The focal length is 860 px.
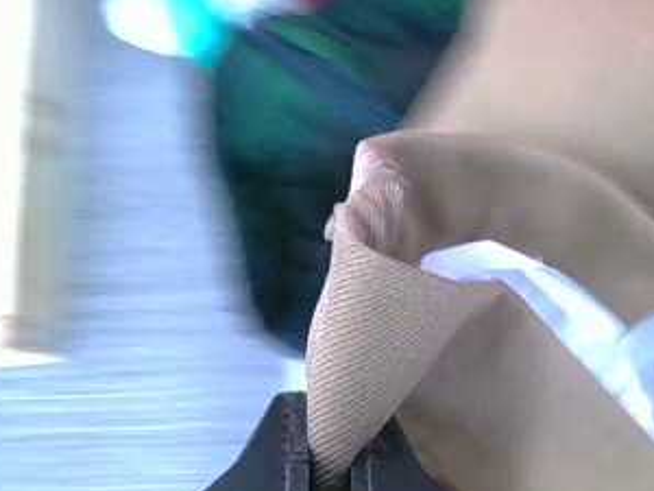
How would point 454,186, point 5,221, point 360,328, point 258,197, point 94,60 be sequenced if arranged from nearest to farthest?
point 360,328 → point 454,186 → point 258,197 → point 5,221 → point 94,60

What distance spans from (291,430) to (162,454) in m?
0.312

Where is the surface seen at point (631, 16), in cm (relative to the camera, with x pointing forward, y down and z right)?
(17.9, -4.7, 6.3)

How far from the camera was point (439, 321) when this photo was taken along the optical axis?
11.3 cm

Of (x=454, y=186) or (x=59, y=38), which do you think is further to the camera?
(x=59, y=38)

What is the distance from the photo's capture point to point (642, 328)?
0.189 meters

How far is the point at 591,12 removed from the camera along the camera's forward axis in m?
0.182

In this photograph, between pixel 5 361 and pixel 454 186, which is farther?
pixel 5 361

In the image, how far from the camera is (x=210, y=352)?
417 millimetres

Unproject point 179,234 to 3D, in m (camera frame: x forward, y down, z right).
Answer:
(0.437, -0.005, -0.074)

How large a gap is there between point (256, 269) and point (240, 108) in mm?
50

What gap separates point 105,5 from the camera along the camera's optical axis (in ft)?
1.588

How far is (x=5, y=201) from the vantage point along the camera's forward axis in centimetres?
41.8

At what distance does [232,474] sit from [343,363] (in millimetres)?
19

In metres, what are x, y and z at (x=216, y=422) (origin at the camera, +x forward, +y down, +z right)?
(0.408, 0.085, -0.053)

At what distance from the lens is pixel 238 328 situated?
416 millimetres

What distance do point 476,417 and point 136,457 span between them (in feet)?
1.001

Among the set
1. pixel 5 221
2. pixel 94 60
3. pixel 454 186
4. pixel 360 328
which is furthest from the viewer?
pixel 94 60

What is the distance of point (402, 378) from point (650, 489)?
9.6 cm

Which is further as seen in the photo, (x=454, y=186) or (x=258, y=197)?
(x=258, y=197)

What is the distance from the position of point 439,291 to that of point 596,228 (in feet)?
0.254

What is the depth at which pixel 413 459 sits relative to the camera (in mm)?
107

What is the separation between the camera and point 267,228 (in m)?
0.261
